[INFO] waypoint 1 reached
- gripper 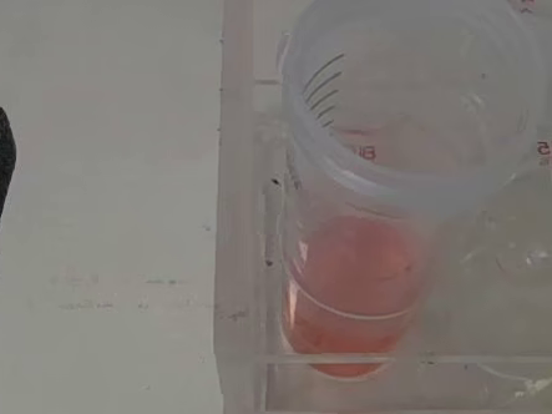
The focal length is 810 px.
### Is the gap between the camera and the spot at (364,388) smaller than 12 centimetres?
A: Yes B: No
B

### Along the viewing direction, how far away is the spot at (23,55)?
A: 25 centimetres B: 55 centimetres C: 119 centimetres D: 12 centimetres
A

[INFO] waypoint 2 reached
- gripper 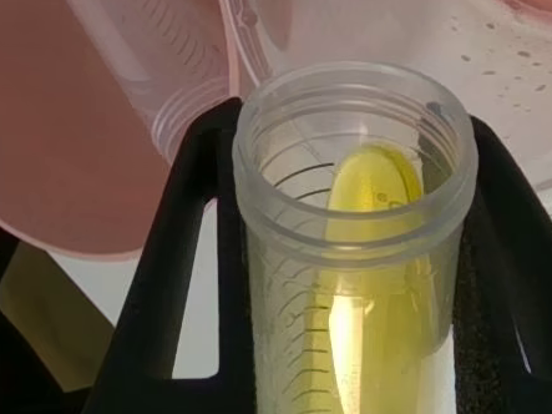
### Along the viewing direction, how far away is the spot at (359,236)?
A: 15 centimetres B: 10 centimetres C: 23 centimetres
B

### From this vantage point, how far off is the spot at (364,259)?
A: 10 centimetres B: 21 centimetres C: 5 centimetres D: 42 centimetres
A

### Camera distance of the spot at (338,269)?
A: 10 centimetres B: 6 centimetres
A

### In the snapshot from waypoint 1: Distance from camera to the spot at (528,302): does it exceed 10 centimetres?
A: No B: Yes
B

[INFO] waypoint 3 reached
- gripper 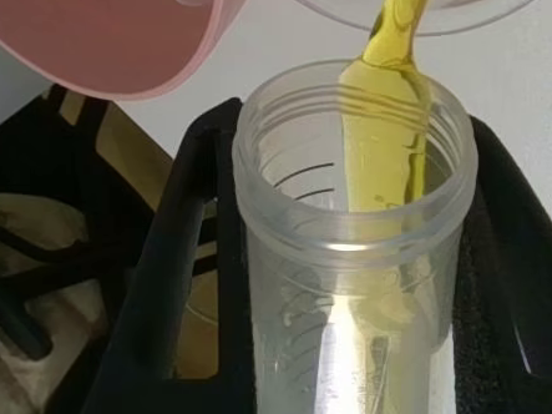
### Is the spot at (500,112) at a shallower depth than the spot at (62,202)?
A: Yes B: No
A

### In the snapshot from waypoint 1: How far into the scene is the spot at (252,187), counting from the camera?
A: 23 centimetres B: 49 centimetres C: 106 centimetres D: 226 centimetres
A

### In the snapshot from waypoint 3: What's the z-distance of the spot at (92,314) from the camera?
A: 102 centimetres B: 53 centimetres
A

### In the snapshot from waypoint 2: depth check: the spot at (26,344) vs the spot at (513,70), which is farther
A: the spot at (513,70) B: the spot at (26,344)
B

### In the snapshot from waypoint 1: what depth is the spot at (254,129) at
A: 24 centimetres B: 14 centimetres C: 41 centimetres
A

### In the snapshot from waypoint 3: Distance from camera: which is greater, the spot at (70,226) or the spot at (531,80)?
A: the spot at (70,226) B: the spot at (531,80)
A

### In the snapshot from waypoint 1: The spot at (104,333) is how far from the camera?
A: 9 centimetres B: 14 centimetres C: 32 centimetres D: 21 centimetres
D

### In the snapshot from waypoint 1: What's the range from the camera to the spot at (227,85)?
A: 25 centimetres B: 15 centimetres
A

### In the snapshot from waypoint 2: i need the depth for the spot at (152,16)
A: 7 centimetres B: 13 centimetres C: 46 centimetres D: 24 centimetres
D

